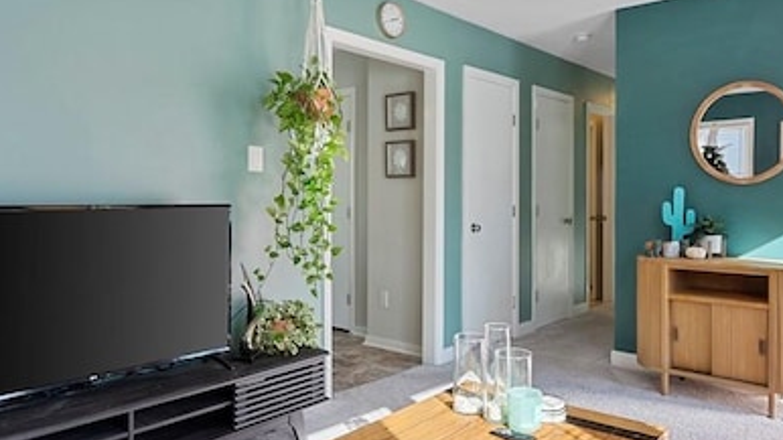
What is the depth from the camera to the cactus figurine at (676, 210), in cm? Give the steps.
Edges: (673, 188), (691, 234)
Actual size across the line of sight ~ 31.1 cm
Size in pixels = sqrt((691 - 673)**2 + (234 - 188)**2) = 49 px
Focal length ~ 590 px
Distance = focal length * actual size / size in pixels = 590 * 31.1 / 49 = 374.5 cm
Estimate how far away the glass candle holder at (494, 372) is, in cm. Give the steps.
Edges: (498, 321), (497, 422)
Actual size across the line of sight ~ 29.5 cm
Size in pixels = sqrt((498 - 497)**2 + (422 - 321)**2) = 101 px
Distance = focal length * actual size / size in pixels = 590 * 29.5 / 101 = 172.3 cm
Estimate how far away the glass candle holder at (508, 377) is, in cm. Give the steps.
Edges: (503, 347), (503, 424)
Actual size across the line of sight ~ 22.5 cm
Size in pixels = 424 - 347 = 77 px
Distance = focal length * actual size / size in pixels = 590 * 22.5 / 77 = 172.4 cm
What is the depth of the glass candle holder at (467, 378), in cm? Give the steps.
Edges: (469, 332), (469, 415)
Actual size across the line of sight ~ 24.6 cm
Size in pixels = 415 - 332 = 83 px
Distance = focal length * actual size / size in pixels = 590 * 24.6 / 83 = 174.9 cm
